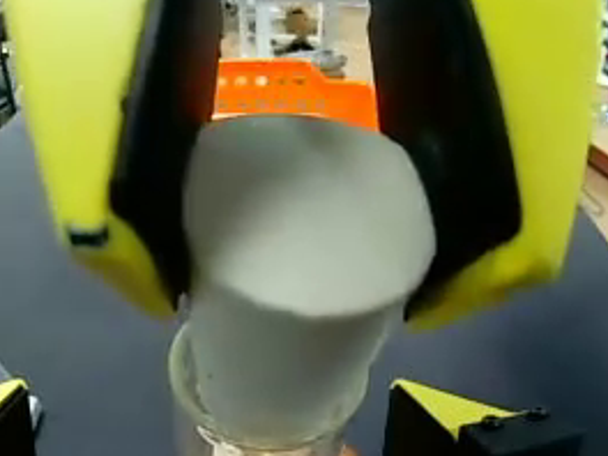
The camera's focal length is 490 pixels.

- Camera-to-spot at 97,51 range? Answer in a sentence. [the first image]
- It's roughly 2.5 inches from the lens.
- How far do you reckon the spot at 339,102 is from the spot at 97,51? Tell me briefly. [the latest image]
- 18.8 inches or so.
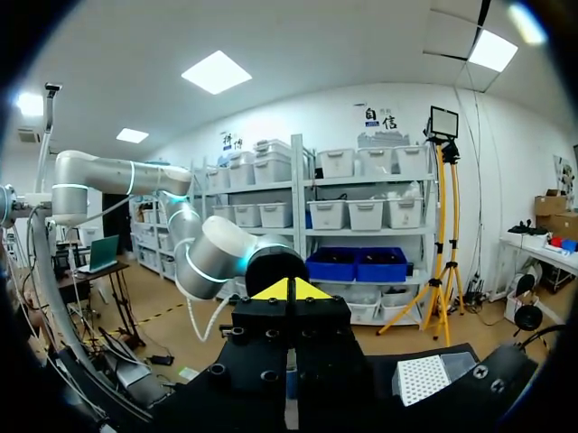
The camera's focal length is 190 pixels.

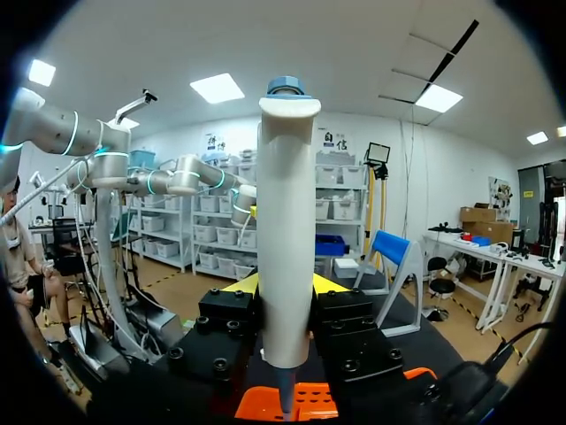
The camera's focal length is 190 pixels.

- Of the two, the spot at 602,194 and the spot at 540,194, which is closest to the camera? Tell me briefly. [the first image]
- Going with the spot at 540,194.
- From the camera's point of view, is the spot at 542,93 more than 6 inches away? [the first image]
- no
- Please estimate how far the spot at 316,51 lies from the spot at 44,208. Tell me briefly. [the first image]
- Best guess: 85.0 inches.
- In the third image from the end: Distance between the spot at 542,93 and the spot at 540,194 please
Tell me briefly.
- Best guess: 0.7 inches.
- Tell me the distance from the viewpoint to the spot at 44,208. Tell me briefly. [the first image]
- Roughly 16.2 inches from the viewpoint.
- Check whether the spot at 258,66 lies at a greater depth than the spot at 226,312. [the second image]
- no
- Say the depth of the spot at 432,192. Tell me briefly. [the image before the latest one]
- 58.4 inches or so.
